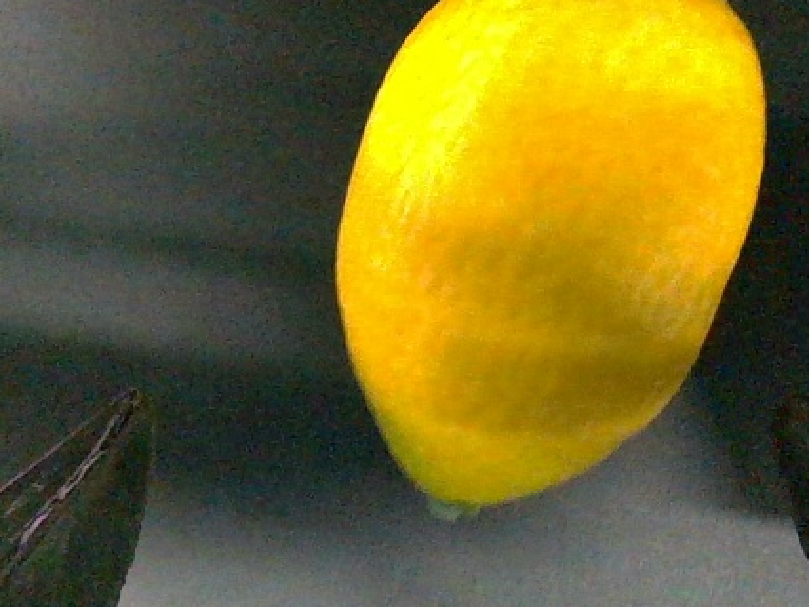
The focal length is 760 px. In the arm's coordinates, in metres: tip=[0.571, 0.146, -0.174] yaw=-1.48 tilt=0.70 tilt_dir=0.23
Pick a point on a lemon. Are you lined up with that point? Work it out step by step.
Lemon: pixel (554, 212)
Spot straight below the gripper: (455, 420)
Offset right in the picture ~ 0.011 m
Offset up in the picture ~ 0.024 m
Picture right, in the arm's axes = (cos(yaw), sin(yaw)) = (cos(-1.48), sin(-1.48)) = (0.091, -0.996)
Picture up, in the arm's axes = (-sin(yaw), cos(yaw)) = (0.996, 0.091)
Move = offset right * picture right + offset up * picture up = 0.011 * (0.091, -0.996) + 0.024 * (0.996, 0.091) = (0.025, -0.009) m
New position = tip + move = (0.571, 0.146) + (0.025, -0.009) = (0.596, 0.137) m
Length of the move = sqrt(0.025**2 + (-0.009)**2) = 0.027 m
Lined up (within 0.02 m)? 0.027 >= 0.02, so no
